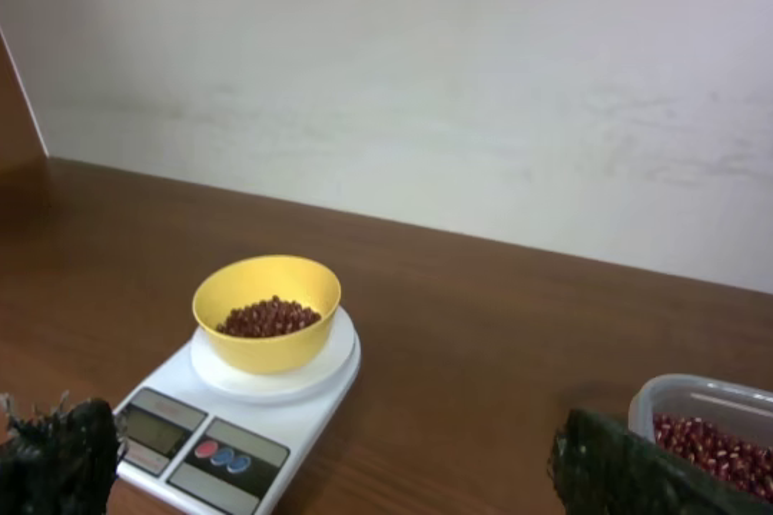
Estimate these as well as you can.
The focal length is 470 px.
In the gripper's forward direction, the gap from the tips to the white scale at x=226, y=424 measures nineteen centimetres.
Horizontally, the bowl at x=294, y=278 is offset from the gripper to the left.
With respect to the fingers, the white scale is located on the left.
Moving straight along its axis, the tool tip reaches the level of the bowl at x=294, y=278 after thirty-one centimetres.
